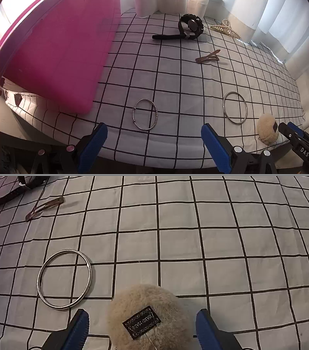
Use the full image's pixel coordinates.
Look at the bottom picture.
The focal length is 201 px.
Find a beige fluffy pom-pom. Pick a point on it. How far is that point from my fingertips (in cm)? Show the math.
Where the fingertips would meet: pixel (144, 322), depth ≈ 12.9 cm
Beige fluffy pom-pom: pixel (149, 326), depth ≈ 14.2 cm
Forward = object depth - fingertip depth = 14.2 - 12.9 = 1.3 cm
Right of the fingertips ≈ 0.4 cm
Down from the fingertips ≈ 0.6 cm
Straight-line distance = √(forward² + right² + down²) = √(1.3² + 0.4² + 0.6²) = 1.5 cm
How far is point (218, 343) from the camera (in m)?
0.082
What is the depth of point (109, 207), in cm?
25.0
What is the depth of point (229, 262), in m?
0.198
